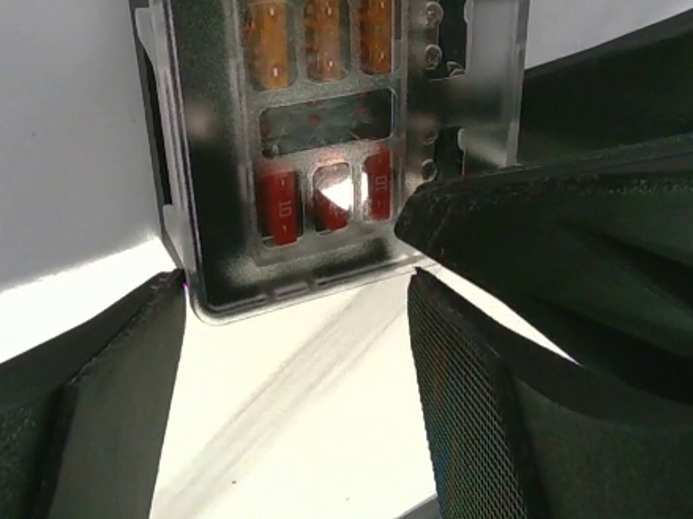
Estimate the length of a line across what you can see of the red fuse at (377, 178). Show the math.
True size ~ 1.6 cm
Edge pixels: (377, 152), (377, 220)
Size in pixels = 220 - 152 = 68 px
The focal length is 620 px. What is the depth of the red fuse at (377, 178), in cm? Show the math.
Depth = focal length * true size / size in pixels = 620 * 1.6 / 68 = 14.6 cm
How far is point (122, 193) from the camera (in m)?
0.15
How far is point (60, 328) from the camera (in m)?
0.16
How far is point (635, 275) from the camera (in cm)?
10.8
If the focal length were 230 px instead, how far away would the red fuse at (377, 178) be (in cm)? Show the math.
Depth = focal length * true size / size in pixels = 230 * 1.6 / 68 = 5.4 cm
